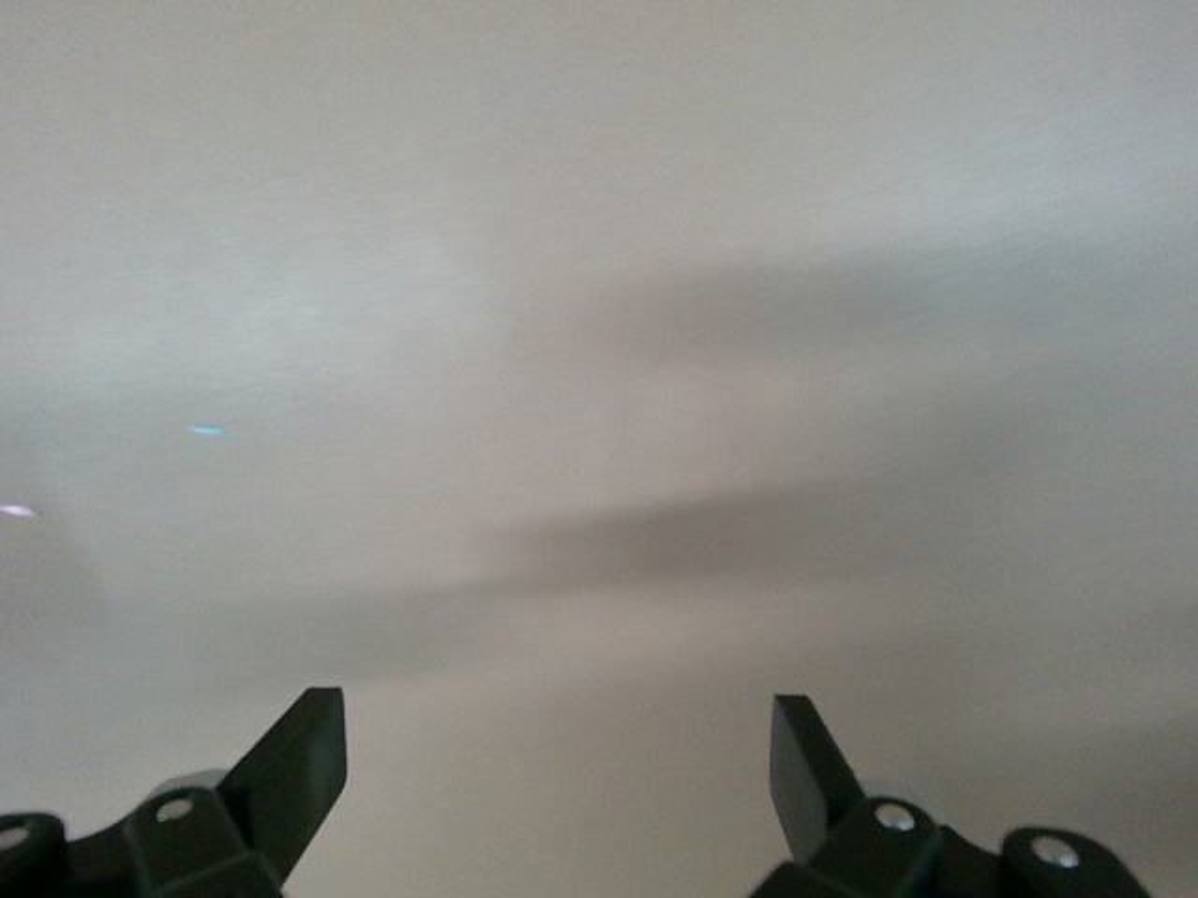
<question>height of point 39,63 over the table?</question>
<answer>Its height is 0.0 centimetres.</answer>
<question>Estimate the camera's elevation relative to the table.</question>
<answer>It's 25.5 centimetres up.</answer>
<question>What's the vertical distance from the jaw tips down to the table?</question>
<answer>I'd estimate 10.7 centimetres.</answer>
